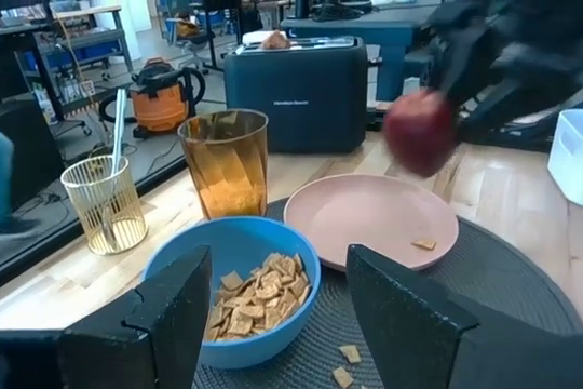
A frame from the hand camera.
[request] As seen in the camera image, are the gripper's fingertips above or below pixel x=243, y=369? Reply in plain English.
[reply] The gripper's fingertips appear above pixel x=243, y=369 in the camera image.
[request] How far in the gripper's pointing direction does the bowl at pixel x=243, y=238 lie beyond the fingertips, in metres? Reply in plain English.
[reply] Along the gripper's pointing direction, the bowl at pixel x=243, y=238 lies ahead of the fingertips by 0.229m.
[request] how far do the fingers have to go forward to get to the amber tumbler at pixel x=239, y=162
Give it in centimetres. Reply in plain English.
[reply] In the gripper's forward direction, the gap from the tips to the amber tumbler at pixel x=239, y=162 measures 22.6cm.
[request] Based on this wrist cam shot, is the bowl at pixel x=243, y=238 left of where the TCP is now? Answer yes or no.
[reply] yes
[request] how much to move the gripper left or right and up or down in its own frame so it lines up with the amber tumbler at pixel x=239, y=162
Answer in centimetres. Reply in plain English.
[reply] Aligning the claw with the amber tumbler at pixel x=239, y=162 in the end effector's frame takes 2.0cm to the left and 2.6cm down.
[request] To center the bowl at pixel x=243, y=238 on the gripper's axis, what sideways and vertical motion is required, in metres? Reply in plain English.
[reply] In the gripper's frame, pointing the fingers straight at the bowl at pixel x=243, y=238 calls for a shift of 0.016m to the left and 0.107m down.
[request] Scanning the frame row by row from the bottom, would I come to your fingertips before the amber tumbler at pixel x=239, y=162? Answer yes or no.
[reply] Yes.
